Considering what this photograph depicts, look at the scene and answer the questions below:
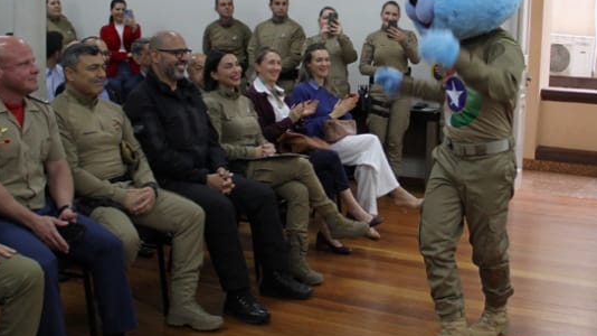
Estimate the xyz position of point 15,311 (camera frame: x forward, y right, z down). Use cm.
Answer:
(302, -96, 49)

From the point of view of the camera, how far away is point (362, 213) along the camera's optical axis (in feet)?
17.4

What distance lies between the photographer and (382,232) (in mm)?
5798

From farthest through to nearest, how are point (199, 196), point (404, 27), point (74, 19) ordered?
point (74, 19) > point (404, 27) > point (199, 196)

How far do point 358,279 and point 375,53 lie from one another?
328cm

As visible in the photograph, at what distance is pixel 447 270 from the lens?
3529 mm

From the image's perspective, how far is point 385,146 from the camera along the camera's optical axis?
743 centimetres

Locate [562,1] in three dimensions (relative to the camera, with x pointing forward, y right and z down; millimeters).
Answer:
(11445, 3493, -2193)

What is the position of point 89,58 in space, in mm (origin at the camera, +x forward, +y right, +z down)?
(3825, -903, -473)

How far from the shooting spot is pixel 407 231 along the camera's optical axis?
5.84 m

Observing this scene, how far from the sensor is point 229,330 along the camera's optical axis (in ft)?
12.9

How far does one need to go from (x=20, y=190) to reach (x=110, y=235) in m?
0.38

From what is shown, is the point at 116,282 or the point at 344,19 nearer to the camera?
the point at 116,282

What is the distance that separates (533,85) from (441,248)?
5.77m

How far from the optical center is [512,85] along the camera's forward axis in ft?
10.6

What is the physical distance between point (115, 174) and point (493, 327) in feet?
5.90

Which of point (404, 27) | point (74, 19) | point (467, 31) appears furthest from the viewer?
point (74, 19)

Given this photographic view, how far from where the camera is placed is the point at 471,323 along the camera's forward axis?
13.4 feet

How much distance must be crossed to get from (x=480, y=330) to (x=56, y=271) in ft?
5.90

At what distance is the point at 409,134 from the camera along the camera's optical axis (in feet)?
25.8

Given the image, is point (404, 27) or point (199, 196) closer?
point (199, 196)

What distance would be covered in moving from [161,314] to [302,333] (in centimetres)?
70

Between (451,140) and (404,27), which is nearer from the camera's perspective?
(451,140)
